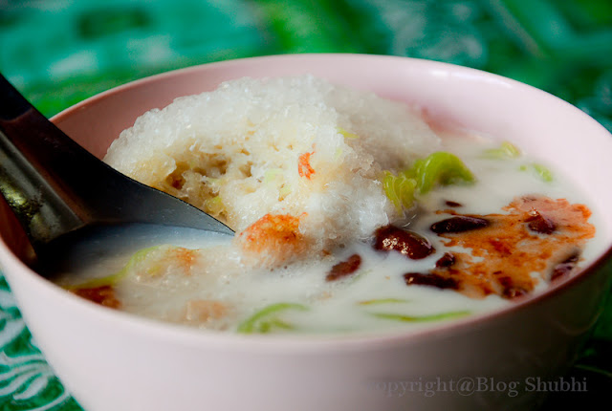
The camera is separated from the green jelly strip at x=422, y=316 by 20.9 centimeters.
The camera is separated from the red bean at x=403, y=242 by 23.6 centimeters.
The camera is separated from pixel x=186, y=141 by 27.3 centimeters.
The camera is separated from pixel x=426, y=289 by 21.9 centimeters.
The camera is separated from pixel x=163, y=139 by 27.3 centimeters.
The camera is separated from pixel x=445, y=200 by 26.7 centimeters.
